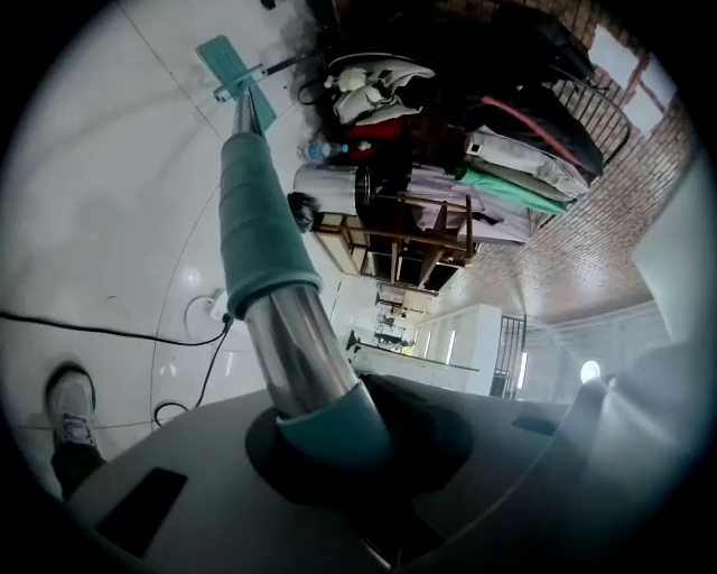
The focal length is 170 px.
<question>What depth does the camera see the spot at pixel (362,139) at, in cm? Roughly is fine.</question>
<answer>59 cm</answer>
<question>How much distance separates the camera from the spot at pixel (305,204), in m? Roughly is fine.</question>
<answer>0.61 m</answer>
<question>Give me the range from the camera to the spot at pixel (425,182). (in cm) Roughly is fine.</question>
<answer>86 cm</answer>
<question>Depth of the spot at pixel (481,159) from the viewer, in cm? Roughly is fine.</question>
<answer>45 cm</answer>
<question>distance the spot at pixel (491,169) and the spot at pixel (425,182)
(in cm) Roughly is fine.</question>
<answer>45 cm</answer>
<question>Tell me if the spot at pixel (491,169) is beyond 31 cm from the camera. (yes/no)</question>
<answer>yes</answer>
